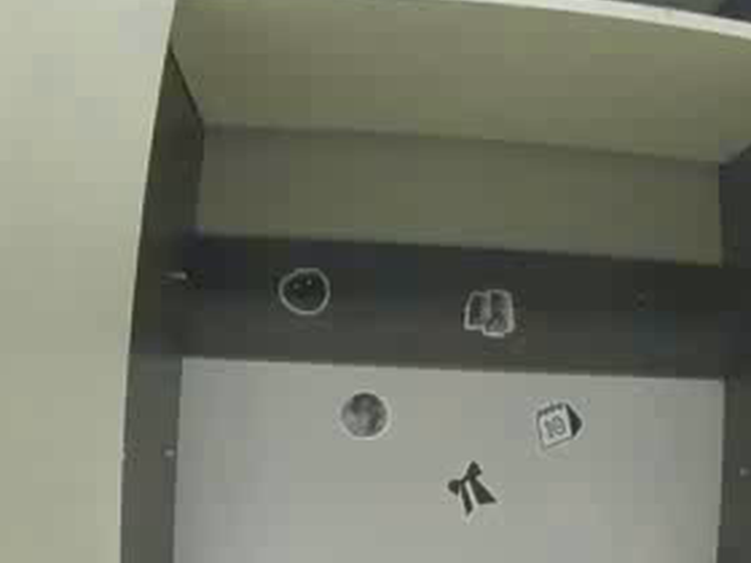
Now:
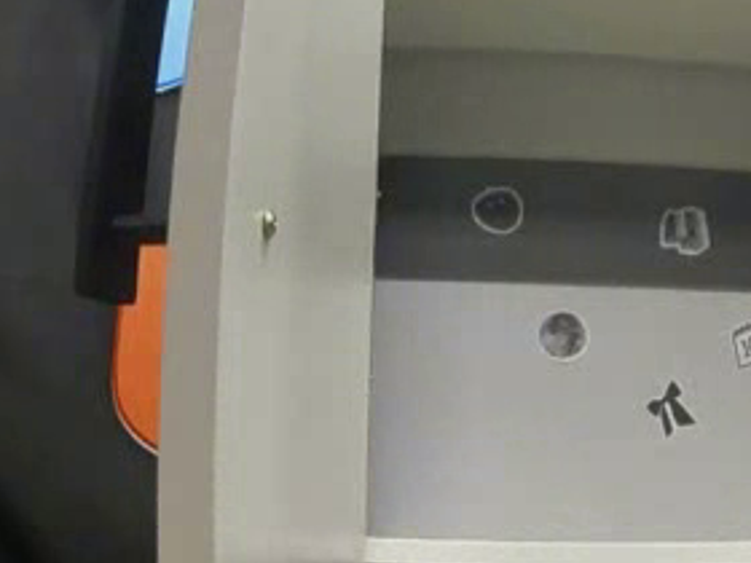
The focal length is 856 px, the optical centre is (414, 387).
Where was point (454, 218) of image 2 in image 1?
[263, 299]
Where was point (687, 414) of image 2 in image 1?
[488, 493]
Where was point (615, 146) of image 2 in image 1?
[424, 225]
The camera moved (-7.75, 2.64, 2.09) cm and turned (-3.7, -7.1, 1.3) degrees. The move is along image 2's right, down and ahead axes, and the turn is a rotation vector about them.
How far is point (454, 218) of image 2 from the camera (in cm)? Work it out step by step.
In image 1: (263, 299)
Lens distortion: too large to triangulate
Estimated depth ≈ 70.2 cm
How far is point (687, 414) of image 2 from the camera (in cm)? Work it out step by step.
In image 1: (488, 493)
Lens distortion: too large to triangulate
Estimated depth ≈ 68.9 cm
